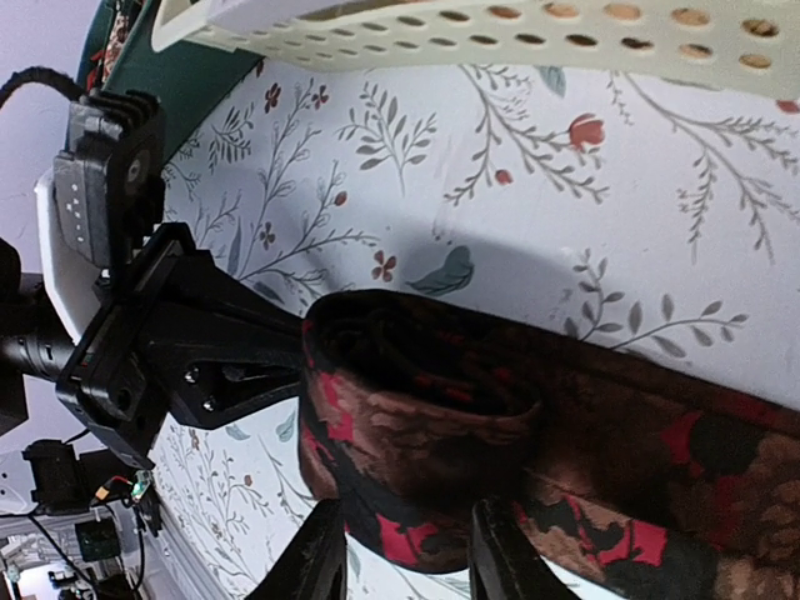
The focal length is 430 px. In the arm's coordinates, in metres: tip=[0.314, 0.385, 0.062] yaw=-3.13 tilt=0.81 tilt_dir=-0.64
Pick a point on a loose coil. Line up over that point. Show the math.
Loose coil: pixel (413, 413)
Where the gripper would land: (431, 502)
Gap right in the picture ~ -0.004 m
Gap up in the picture ~ 0.024 m
Picture right, in the arm's axes = (cos(yaw), sin(yaw)) = (cos(-3.13), sin(-3.13)) = (-1.000, -0.012)
Picture up, in the arm's axes = (-sin(yaw), cos(yaw)) = (0.012, -1.000)
Move = gap right * picture right + gap up * picture up = -0.004 * (-1.000, -0.012) + 0.024 * (0.012, -1.000) = (0.004, -0.024) m
Goal = tip + move = (0.314, 0.385) + (0.004, -0.024) = (0.318, 0.361) m
Length of the move = sqrt(0.004**2 + (-0.024)**2) = 0.024 m
Lined up before moving (within 0.02 m)? 0.024 >= 0.02, so no
